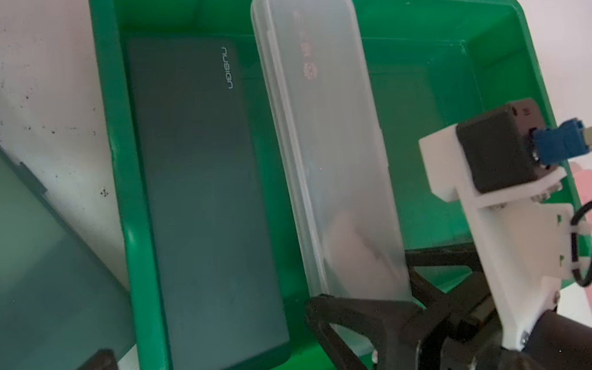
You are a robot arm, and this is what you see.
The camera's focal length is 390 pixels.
> Estimate how far the point at (26, 14) lies from the point at (563, 148) in the physical scene. Use centimetres.
30 cm
> Now find how far the point at (37, 297) is from the point at (91, 49). Use centimetres.
14 cm
> Guess how far the point at (19, 199) is from the lens. Use centimetres.
20 cm
> Seen from the camera, which is farther off, the point at (563, 148) or the point at (26, 14)?
the point at (26, 14)
> quick check: the point at (37, 297) or the point at (514, 369) closer to cam?
the point at (514, 369)
> Compute the depth of the point at (91, 49) in camera coordinates. Use centimetres.
24 cm
